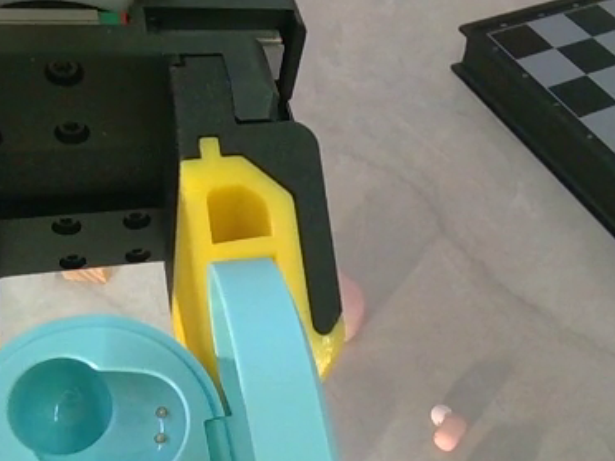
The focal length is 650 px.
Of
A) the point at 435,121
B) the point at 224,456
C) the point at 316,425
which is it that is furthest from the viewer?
the point at 435,121

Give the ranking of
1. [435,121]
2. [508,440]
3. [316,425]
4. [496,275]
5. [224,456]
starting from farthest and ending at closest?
[435,121] > [496,275] > [508,440] > [224,456] > [316,425]

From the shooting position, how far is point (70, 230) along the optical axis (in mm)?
151

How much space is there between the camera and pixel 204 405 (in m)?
0.097

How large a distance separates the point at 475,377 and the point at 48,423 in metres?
0.338

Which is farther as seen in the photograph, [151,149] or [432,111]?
[432,111]

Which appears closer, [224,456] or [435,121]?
[224,456]

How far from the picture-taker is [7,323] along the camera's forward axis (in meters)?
0.417

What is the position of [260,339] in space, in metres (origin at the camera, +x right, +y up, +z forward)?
(-0.005, -0.012, 0.069)

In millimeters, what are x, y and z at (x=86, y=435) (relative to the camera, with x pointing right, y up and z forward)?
(-32, -30, 93)

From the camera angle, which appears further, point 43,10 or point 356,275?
point 356,275

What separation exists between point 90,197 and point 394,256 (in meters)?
0.327

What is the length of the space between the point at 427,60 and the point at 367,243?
0.750 ft

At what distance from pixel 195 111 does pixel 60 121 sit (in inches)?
1.18

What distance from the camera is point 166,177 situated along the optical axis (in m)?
0.145

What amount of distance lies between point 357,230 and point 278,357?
0.405 m

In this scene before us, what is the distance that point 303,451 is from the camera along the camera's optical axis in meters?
0.063

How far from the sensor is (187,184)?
0.366 ft

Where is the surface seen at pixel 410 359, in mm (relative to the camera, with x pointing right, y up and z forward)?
(65, -81, 401)

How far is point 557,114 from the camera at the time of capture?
1.618 feet

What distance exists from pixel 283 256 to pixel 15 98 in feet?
0.191

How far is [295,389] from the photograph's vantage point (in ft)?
0.215

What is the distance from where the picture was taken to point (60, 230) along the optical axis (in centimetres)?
15.0
